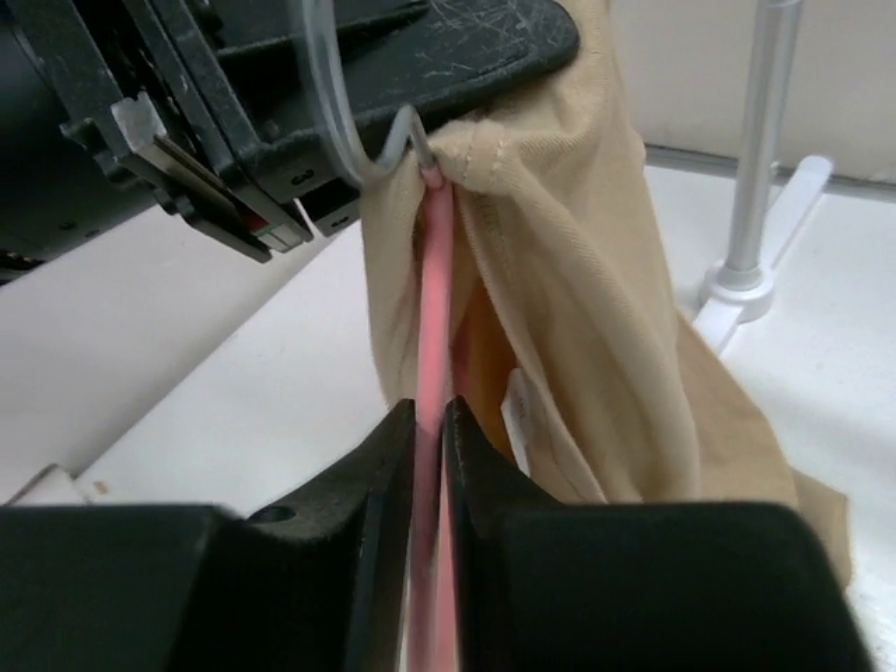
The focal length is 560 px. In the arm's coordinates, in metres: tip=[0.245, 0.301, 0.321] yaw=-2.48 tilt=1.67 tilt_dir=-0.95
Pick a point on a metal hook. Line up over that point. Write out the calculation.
Metal hook: pixel (315, 20)
Going straight down, the gripper lands at: (431, 411)
Gap right in the image ≈ 0.005 m (measured in the arm's xy plane; from this camera angle, the point appears left of the landing spot)
Gap up in the image ≈ 0.044 m
Image right, in the arm's axes = (cos(yaw), sin(yaw)) = (cos(-2.48), sin(-2.48)) = (-0.789, -0.614)
Image up, in the arm's axes = (-sin(yaw), cos(yaw)) = (0.614, -0.789)
Move = gap right × image right + gap up × image up = 0.005 × (-0.789, -0.614) + 0.044 × (0.614, -0.789) = (0.023, -0.038) m
Goal = tip + move = (0.245, 0.301) + (0.023, -0.038) = (0.268, 0.263) m
Length of the move = √(0.023² + (-0.038)²) = 0.044 m
Already lined up (within 0.02 m)? 0.044 ≥ 0.02, so no
